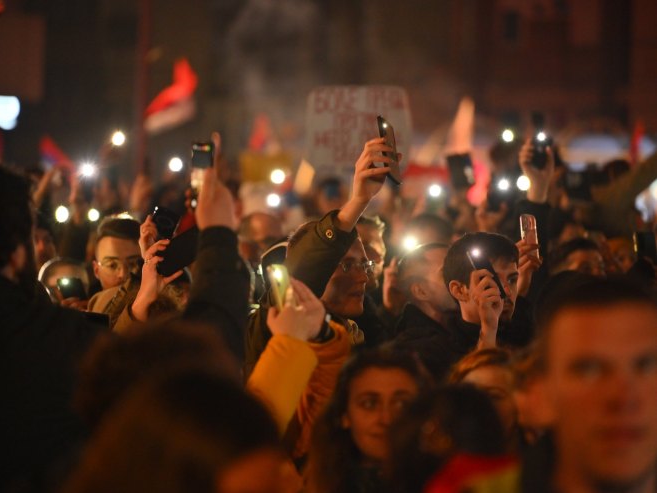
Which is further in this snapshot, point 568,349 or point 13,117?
point 13,117

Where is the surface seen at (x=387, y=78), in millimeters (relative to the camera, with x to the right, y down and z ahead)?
(1987, -5657, 41876)

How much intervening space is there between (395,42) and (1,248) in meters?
39.7

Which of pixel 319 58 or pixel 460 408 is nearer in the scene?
pixel 460 408

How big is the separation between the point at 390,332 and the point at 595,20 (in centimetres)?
3714

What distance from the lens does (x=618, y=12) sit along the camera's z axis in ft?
136

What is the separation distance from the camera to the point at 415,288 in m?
6.35

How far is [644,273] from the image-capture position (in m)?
6.82

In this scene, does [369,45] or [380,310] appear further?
[369,45]

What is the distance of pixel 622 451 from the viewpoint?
2467 millimetres

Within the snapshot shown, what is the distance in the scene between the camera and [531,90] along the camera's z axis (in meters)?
42.0

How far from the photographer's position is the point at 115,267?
276 inches

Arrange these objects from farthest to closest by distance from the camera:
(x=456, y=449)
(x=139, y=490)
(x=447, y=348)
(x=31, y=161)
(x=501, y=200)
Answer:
(x=31, y=161), (x=501, y=200), (x=447, y=348), (x=456, y=449), (x=139, y=490)

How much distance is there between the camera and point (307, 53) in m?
46.4

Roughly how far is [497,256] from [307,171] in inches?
320

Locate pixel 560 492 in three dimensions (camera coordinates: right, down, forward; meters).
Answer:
(0.48, 0.51, 2.58)

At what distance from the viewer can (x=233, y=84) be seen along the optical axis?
48.2m

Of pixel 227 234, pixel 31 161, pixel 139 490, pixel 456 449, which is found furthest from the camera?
pixel 31 161

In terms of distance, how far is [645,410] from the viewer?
2.48 metres

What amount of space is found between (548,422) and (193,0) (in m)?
46.4

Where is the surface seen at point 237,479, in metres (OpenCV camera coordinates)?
(-0.17, 0.43, 2.30)

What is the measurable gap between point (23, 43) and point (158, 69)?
34568 mm

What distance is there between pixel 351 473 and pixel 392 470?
2.84 ft
